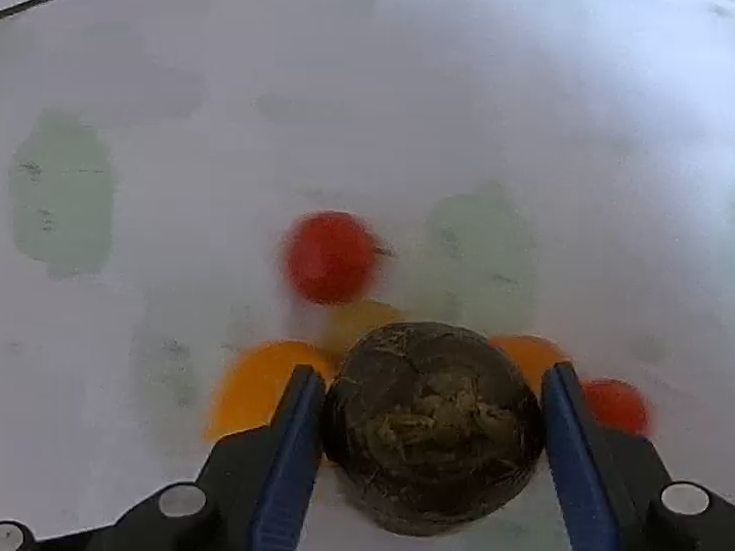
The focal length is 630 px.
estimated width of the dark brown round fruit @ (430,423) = 3.7 cm
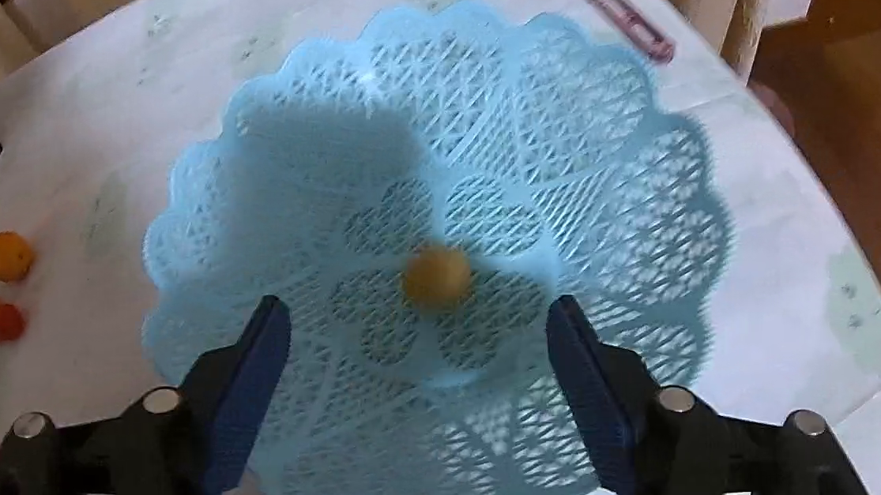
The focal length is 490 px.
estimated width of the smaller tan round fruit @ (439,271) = 2.6 cm
